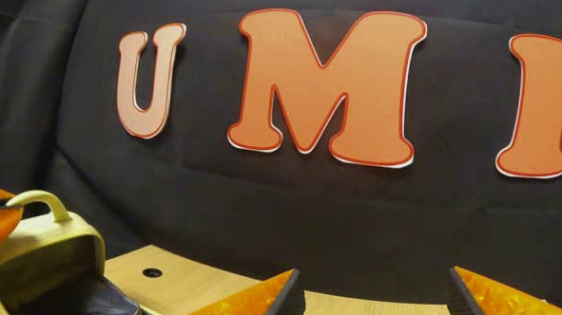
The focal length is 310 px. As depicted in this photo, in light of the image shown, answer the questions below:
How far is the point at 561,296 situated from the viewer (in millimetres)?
413

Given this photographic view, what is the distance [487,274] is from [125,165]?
0.949m

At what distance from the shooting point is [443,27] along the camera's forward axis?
1.407 feet

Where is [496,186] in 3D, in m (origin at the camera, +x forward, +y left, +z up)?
(0.442, -0.375, -0.066)

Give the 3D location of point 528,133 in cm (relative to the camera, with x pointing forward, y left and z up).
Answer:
(40.0, -42.1, 4.3)

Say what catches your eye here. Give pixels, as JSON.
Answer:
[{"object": "pale yellow suitcase", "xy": [45, 258]}]

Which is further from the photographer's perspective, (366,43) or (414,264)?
(414,264)

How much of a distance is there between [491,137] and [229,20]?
0.592m

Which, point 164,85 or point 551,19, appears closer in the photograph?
point 551,19

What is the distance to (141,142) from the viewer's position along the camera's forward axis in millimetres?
752

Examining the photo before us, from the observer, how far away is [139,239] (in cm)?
87.7

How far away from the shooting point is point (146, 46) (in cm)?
72.0

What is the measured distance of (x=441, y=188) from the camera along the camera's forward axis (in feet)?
1.583

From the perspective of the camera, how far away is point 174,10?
0.674 metres

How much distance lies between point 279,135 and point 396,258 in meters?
0.362

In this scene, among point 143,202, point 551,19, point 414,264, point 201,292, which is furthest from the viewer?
point 143,202

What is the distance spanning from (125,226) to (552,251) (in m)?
1.147

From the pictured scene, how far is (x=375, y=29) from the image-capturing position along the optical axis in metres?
0.475
